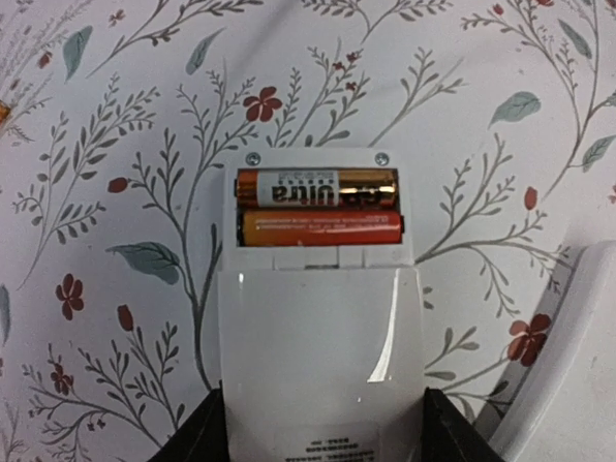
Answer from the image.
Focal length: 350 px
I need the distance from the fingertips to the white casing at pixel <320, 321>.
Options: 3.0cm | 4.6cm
3.0cm
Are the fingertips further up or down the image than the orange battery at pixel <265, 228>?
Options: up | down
down
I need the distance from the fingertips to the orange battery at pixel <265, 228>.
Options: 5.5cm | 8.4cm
5.5cm
